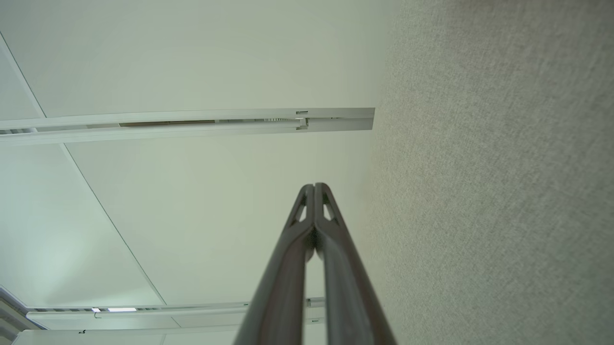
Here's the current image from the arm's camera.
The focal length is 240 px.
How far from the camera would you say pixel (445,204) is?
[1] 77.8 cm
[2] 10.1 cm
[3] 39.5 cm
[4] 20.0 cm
[4] 20.0 cm
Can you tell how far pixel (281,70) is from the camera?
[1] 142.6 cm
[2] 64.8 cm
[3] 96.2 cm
[2] 64.8 cm
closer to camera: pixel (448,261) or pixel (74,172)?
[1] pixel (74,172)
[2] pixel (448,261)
[2] pixel (448,261)
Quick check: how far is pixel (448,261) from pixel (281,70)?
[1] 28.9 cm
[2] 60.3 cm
[2] 60.3 cm
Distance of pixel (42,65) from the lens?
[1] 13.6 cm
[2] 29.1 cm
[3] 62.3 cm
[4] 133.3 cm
[3] 62.3 cm
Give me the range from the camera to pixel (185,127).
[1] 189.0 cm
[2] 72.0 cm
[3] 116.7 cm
[2] 72.0 cm
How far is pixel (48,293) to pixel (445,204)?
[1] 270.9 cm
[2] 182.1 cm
[2] 182.1 cm
